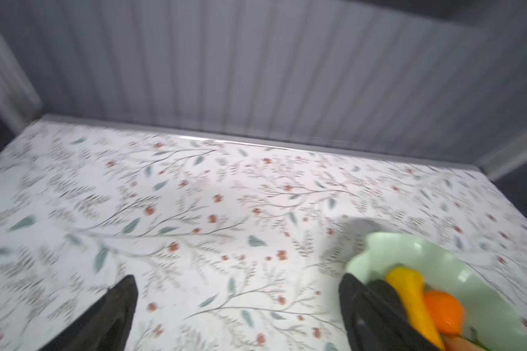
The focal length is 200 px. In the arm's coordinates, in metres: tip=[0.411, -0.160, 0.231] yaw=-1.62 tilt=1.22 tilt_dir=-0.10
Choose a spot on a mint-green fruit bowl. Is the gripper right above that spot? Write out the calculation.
Mint-green fruit bowl: pixel (391, 249)
Going straight down, the gripper lands at: (210, 340)
Offset right in the picture ≈ 0.272 m
Offset up in the picture ≈ 0.102 m
Picture right, in the arm's axes = (cos(yaw), sin(yaw)) = (cos(-1.62), sin(-1.62)) = (-0.049, -0.999)
Picture up, in the arm's axes = (-sin(yaw), cos(yaw)) = (0.999, -0.049)
Move = offset right × picture right + offset up × picture up = 0.272 × (-0.049, -0.999) + 0.102 × (0.999, -0.049) = (0.089, -0.277) m
New position = tip + move = (0.411, -0.160) + (0.089, -0.277) = (0.500, -0.437) m
Distance to move = √(0.089² + (-0.277)²) = 0.291 m
Lined up (within 0.02 m)? 0.291 ≥ 0.02, so no
